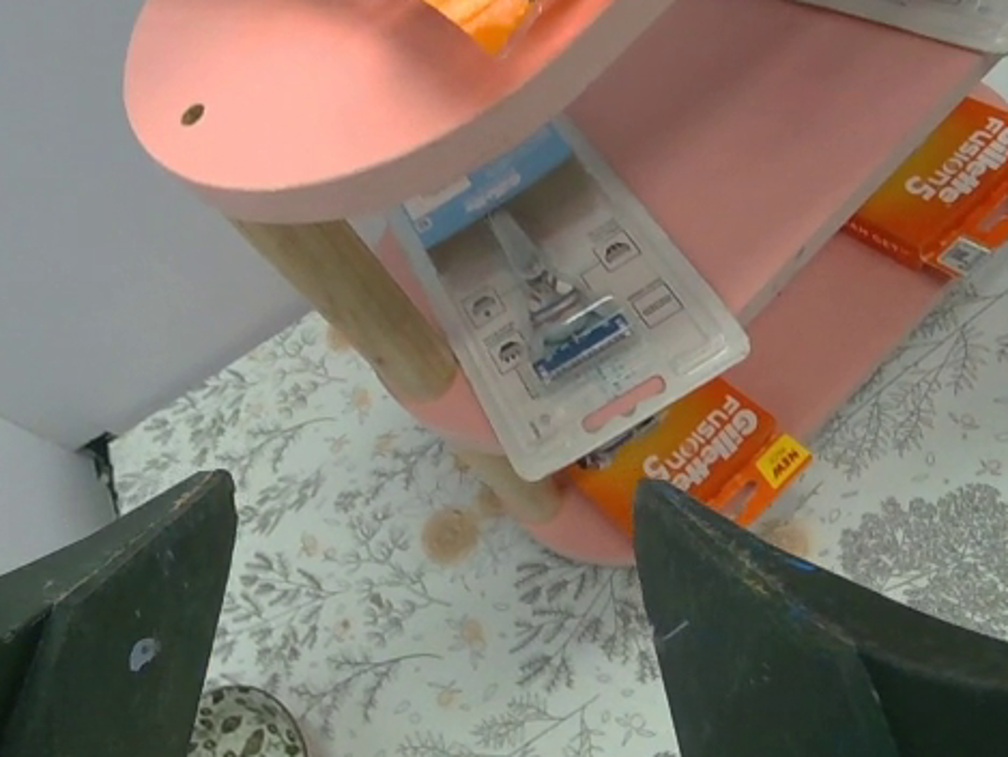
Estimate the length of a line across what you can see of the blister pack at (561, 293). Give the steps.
Real size ≈ 10.2 cm
Endpoints: (457, 351), (666, 236)
Size in the image = √((666 − 457)² + (351 − 236)²) = 239 px
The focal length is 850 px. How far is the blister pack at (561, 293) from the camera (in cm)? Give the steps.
Distance from the camera = focal length × real size ÷ size in the image = 850 × 10.2 ÷ 239 = 36.3 cm
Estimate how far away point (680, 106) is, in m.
0.389
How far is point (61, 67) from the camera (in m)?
0.504
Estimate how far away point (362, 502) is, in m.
0.600
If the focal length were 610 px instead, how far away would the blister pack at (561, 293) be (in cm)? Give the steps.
Distance from the camera = focal length × real size ÷ size in the image = 610 × 10.2 ÷ 239 = 26.0 cm
